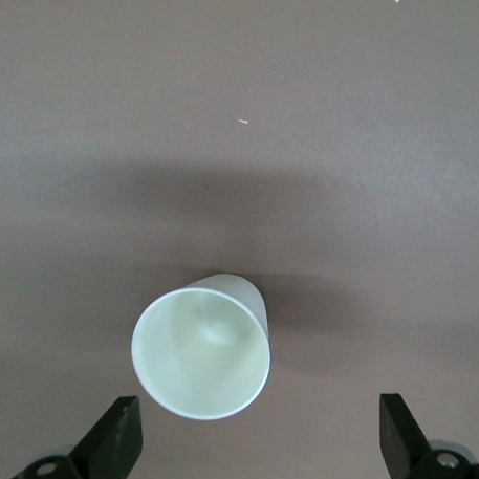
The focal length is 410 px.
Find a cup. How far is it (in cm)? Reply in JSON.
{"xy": [201, 348], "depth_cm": 28.6}
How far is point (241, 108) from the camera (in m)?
0.274
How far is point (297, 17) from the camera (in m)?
0.263
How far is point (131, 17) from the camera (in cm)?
26.8
